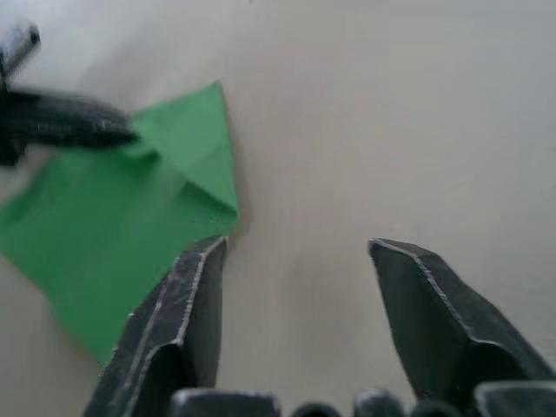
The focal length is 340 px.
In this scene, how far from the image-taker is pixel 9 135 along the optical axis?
0.590 feet

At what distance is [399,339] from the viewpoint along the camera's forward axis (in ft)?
0.270

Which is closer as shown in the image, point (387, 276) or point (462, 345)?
point (462, 345)

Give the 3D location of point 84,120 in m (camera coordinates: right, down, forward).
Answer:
(-0.106, -0.047, 0.185)

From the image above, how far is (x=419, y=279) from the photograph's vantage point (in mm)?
72

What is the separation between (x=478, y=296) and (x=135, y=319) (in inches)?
2.56

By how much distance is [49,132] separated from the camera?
184 millimetres

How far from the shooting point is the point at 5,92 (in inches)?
7.17

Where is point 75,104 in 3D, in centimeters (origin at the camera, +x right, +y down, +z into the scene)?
(-11.5, -5.7, 19.0)

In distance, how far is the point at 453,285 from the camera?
68mm

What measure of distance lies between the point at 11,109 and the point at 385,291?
0.681 feet

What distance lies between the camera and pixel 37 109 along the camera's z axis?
0.184m

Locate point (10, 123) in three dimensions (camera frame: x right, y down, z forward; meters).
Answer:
(-0.142, -0.044, 0.178)

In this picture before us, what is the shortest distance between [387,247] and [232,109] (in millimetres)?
146

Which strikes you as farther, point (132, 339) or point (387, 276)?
point (387, 276)

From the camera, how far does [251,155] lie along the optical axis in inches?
7.46

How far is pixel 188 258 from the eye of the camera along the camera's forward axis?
7.5 centimetres

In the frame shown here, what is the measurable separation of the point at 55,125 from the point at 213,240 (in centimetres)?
14.7

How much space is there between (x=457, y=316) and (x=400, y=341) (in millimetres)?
25

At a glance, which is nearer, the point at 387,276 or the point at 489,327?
the point at 489,327
